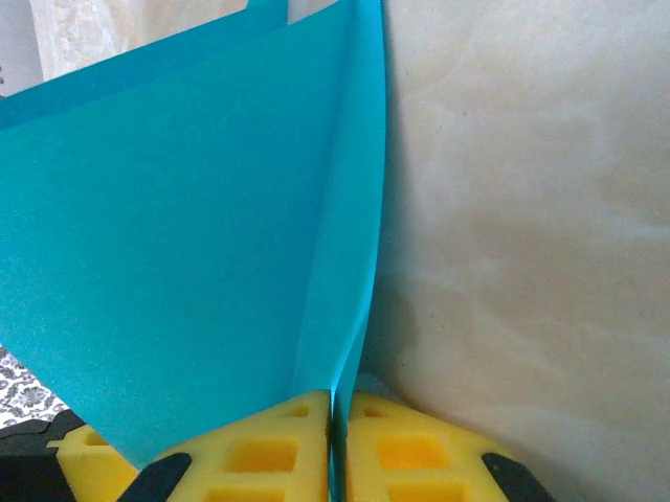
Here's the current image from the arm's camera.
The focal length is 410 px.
1. Does the robot need to move its hand up or down, as its camera sees things, to point at the paper near (192, 209)?
up
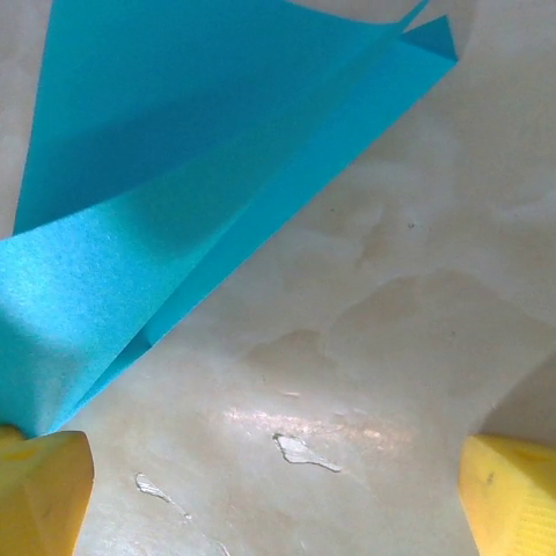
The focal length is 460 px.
2. Does the robot need to move its hand up or down, as its camera sees things, to point at the teal paper near (196, 118)?
up
